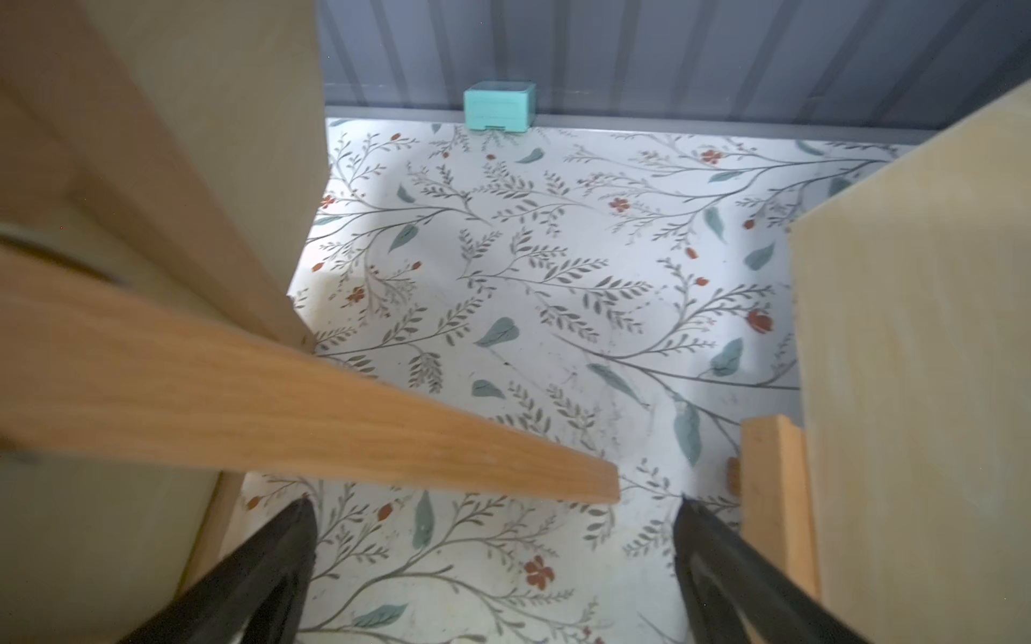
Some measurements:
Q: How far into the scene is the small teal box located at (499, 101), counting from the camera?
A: 12.4 inches
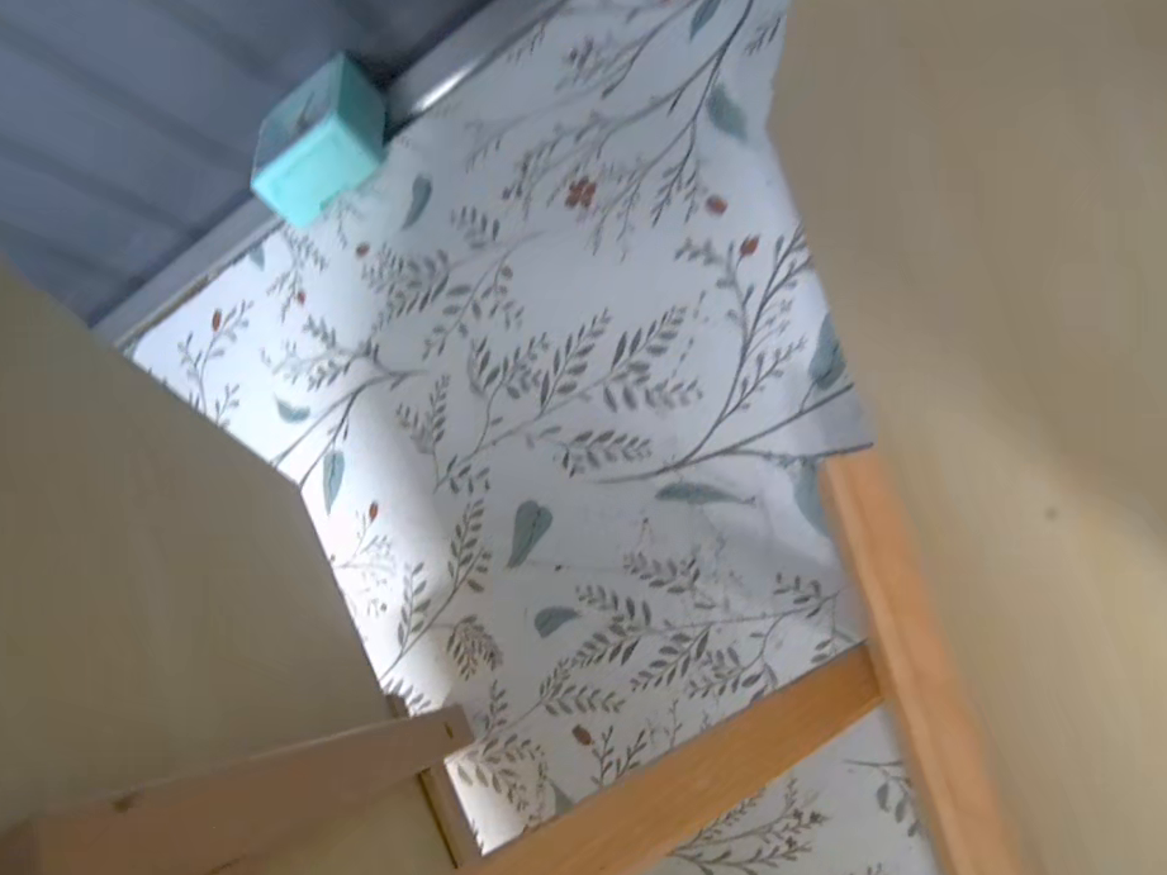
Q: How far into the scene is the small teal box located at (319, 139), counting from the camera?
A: 15.6 inches
